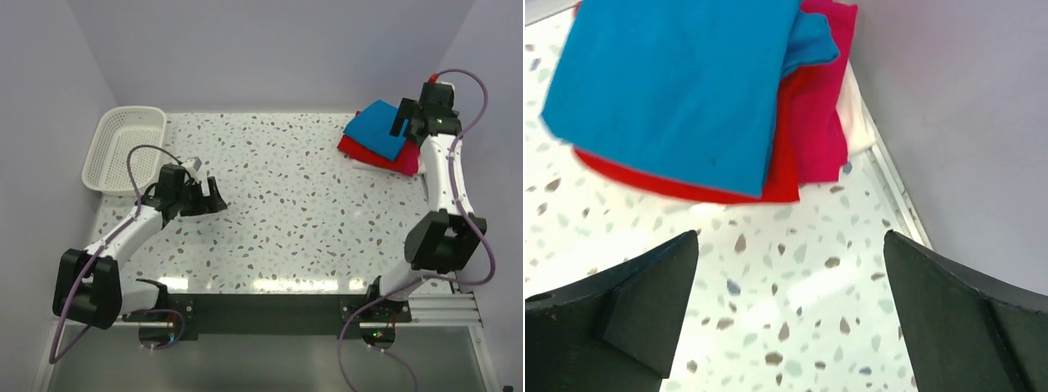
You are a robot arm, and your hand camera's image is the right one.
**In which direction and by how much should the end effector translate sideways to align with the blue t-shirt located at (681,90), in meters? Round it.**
left by 0.09 m

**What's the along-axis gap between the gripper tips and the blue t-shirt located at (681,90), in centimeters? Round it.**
16 cm

